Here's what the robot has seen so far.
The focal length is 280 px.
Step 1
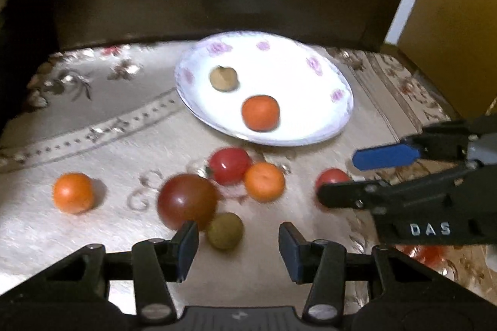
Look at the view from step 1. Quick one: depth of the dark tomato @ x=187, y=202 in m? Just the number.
0.174

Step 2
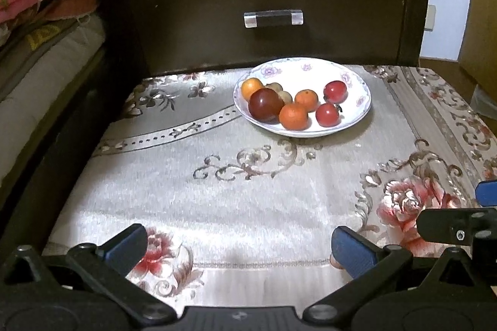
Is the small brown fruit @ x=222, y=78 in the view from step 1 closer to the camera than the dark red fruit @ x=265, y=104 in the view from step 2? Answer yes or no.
yes

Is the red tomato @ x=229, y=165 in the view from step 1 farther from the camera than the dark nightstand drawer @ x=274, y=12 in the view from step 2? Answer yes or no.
no

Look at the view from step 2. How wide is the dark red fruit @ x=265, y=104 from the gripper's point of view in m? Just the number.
0.039

